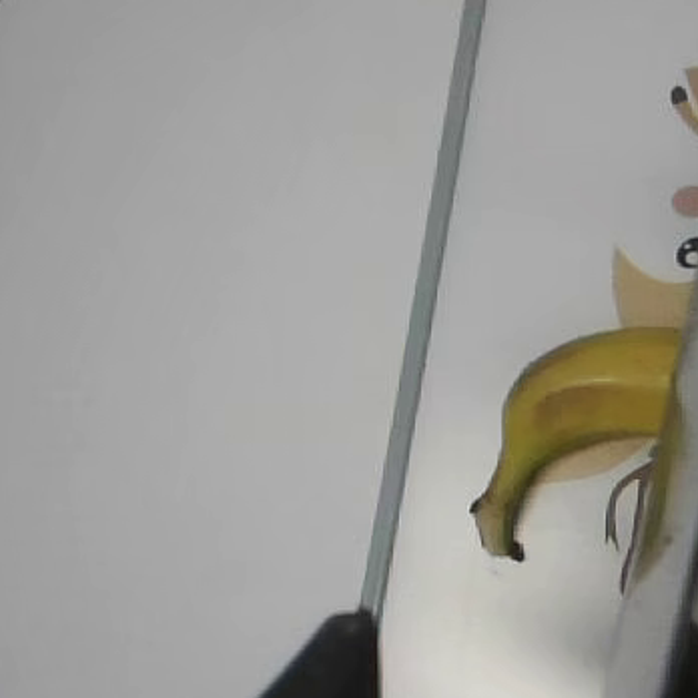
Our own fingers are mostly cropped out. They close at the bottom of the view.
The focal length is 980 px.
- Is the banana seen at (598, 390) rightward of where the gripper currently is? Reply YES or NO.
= YES.
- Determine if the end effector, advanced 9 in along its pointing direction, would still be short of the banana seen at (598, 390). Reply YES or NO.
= NO.
